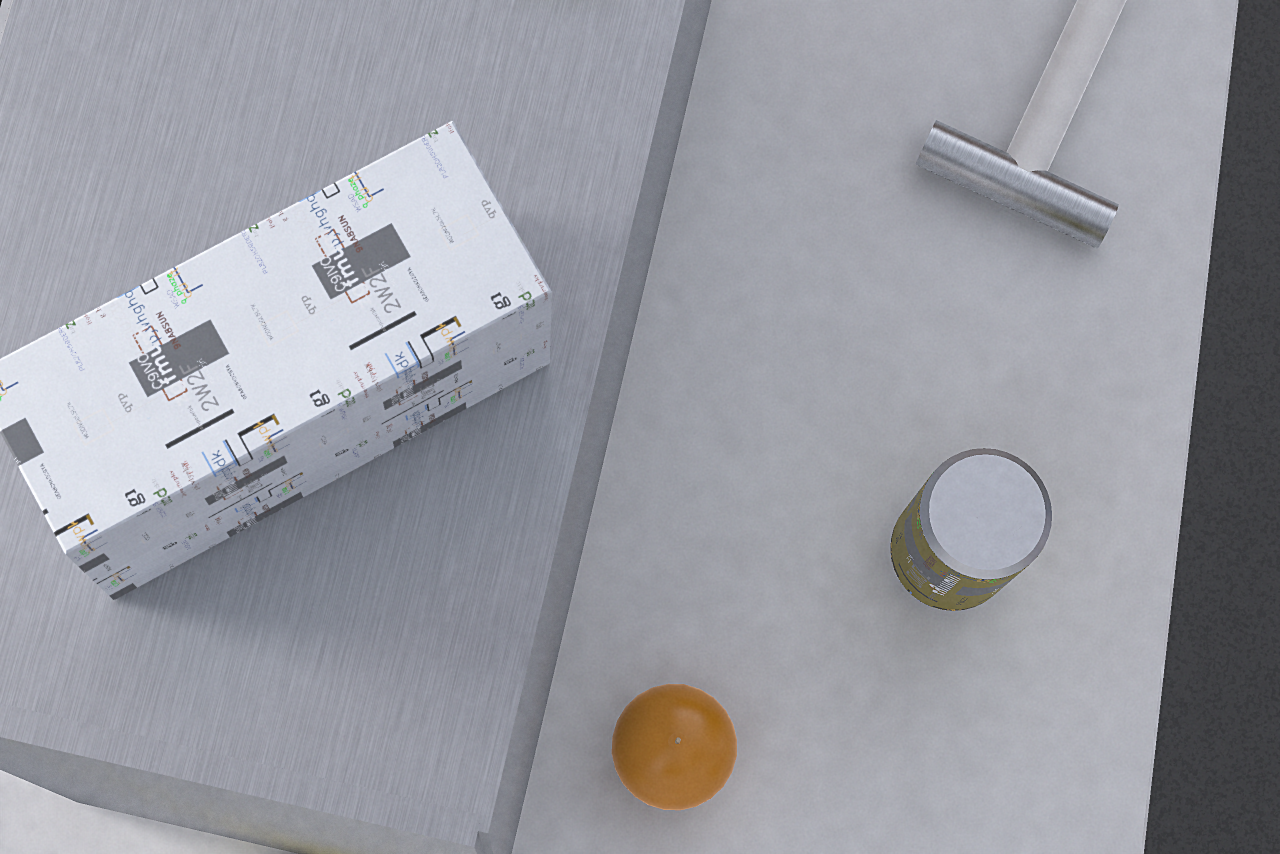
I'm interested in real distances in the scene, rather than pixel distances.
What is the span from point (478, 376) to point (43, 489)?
154mm

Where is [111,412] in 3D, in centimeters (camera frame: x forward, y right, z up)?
(84.5, -16.3, 0.4)

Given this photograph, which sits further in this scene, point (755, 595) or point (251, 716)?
point (755, 595)

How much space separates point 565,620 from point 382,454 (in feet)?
1.631

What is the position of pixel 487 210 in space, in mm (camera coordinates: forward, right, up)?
(863, -48, 68)

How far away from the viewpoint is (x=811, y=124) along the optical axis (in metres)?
1.519

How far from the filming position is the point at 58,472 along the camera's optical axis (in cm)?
84.1

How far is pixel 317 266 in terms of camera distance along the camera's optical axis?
2.813 feet

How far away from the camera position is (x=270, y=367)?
850 mm

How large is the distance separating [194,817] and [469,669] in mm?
362

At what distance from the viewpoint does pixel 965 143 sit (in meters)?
1.493

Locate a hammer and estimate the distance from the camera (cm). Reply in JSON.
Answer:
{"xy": [1038, 138], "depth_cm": 149.6}

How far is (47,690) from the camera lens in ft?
3.044

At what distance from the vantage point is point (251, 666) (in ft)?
3.059

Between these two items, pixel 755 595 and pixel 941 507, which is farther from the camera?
pixel 755 595

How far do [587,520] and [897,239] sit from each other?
24.8cm

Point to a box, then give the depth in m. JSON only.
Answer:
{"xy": [274, 362], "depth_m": 0.851}

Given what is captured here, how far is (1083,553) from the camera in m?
1.476

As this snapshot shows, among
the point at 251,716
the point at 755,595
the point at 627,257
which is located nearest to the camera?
the point at 251,716
